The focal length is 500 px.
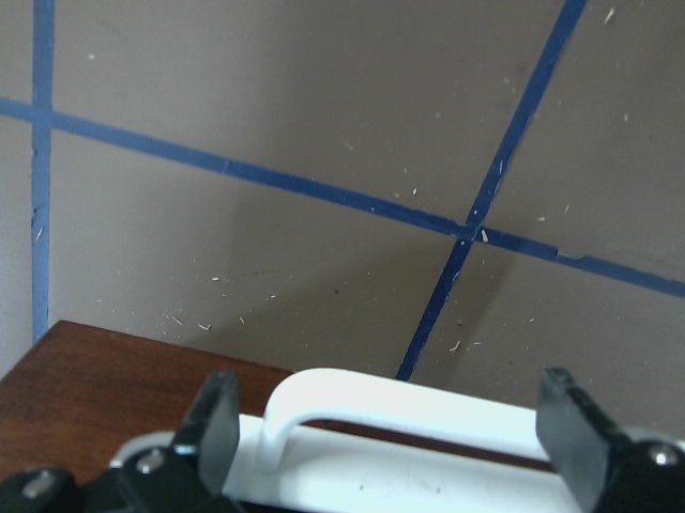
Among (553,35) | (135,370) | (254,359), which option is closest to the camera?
(135,370)

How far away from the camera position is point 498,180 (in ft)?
0.89

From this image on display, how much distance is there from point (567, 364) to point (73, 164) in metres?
0.32

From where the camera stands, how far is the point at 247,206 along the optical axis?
28.0 centimetres

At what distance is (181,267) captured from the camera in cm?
29.9

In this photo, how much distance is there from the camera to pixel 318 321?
1.036 ft

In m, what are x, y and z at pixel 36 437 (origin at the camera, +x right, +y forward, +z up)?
(-0.106, 0.168, -0.062)

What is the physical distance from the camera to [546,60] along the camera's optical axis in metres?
0.24

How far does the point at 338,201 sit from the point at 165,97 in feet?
0.34

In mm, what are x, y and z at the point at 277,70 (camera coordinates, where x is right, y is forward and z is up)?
(-36, 247, 91)

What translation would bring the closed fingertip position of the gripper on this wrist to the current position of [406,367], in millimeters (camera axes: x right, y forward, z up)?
(25, 174, -36)

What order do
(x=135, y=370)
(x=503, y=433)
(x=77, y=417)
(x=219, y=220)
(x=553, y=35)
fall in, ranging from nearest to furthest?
1. (x=503, y=433)
2. (x=77, y=417)
3. (x=135, y=370)
4. (x=553, y=35)
5. (x=219, y=220)

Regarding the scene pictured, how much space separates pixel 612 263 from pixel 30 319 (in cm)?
36.2

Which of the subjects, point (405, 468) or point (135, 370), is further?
point (135, 370)

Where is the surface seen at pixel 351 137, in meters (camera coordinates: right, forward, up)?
(0.000, 0.262, 0.062)

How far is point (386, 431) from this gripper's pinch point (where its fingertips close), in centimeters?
3.6

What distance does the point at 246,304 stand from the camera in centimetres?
31.1

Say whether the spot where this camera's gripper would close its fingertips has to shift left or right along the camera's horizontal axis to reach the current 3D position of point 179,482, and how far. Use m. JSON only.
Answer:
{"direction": "left", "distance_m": 0.042}

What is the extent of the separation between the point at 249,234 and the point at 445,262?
115 mm

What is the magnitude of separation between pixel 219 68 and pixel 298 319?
0.15 meters

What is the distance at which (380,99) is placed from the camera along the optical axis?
253 mm

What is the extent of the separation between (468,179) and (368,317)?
0.11m

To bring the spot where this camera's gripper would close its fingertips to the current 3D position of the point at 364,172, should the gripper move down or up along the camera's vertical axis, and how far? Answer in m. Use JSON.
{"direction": "up", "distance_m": 0.083}

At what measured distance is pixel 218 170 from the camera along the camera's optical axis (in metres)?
0.27

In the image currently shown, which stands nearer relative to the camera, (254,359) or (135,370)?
(135,370)

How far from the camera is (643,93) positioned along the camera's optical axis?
0.816 feet

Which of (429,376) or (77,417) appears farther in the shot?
(429,376)
